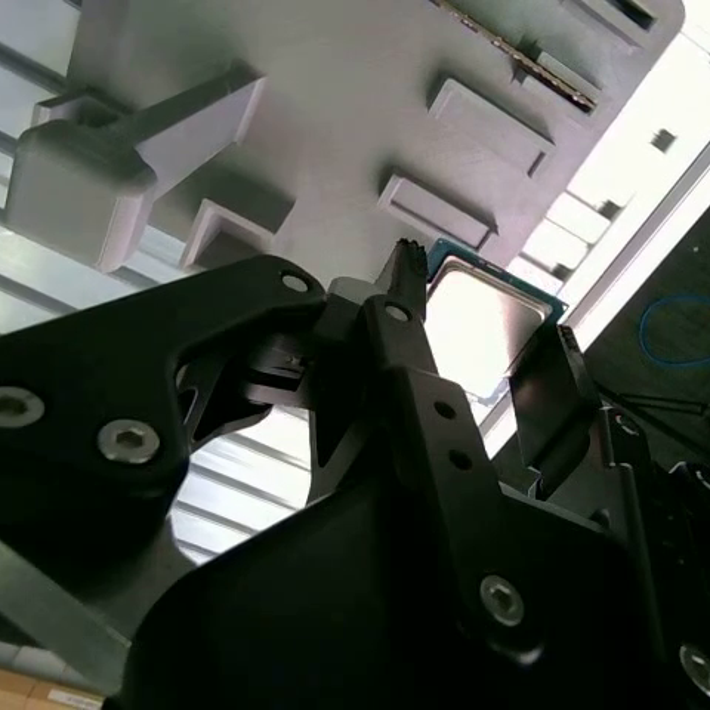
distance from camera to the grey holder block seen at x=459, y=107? around 25.0 cm
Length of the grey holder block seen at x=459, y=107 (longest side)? around 5.5 cm
